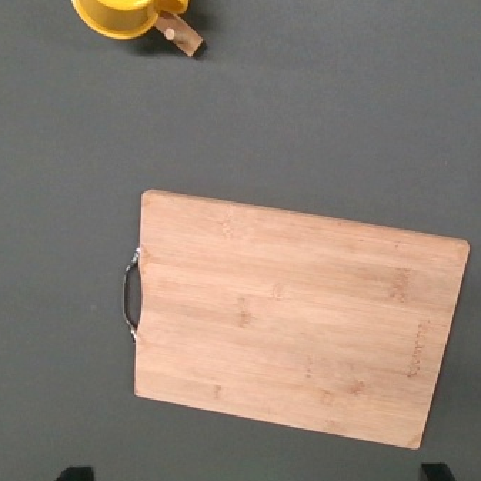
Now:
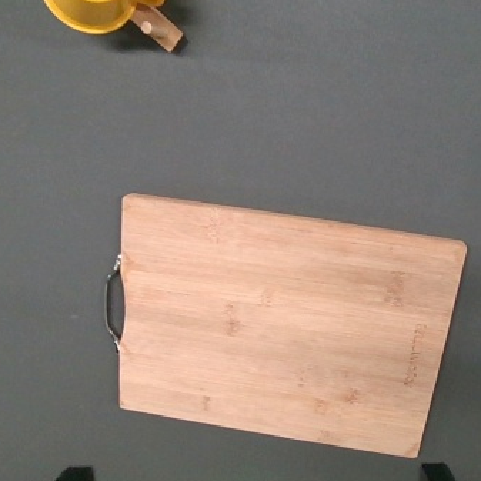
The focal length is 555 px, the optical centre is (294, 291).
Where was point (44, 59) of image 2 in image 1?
[71, 61]
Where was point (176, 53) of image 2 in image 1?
[196, 58]
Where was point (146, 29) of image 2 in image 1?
[169, 35]
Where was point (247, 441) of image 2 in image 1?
[256, 430]
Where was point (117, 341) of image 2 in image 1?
[134, 331]
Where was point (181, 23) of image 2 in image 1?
[202, 29]
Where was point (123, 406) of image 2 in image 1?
[138, 393]
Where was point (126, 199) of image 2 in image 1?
[145, 195]
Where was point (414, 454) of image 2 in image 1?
[416, 445]
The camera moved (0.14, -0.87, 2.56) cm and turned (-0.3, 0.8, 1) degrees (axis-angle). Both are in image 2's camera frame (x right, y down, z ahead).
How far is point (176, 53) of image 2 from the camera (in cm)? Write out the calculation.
In image 1: (196, 58)
Lens distortion: small
Corrected for the turn = (196, 58) rotated by (0.3, -0.8, -1) degrees = (184, 56)
Disparity in x = 184 - 176 = 8 px, too small to triangulate
Depth: about 49.6 cm
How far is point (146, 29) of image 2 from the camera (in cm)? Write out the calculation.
In image 1: (169, 35)
Lens distortion: small
Corrected for the turn = (169, 35) rotated by (0.3, -0.8, -1) degrees = (156, 33)
Disparity in x = 156 - 146 = 10 px
Pixels from centre = 156 - 294 = -138 px
Depth = (focal length * move right - pixels from centre * move ahead) / disparity = (555 * 0.14 - (-138) * 2.56) / 10 = (77.7 - (-353.28)) / 10 = 430.98 / 10 = 43.1 cm
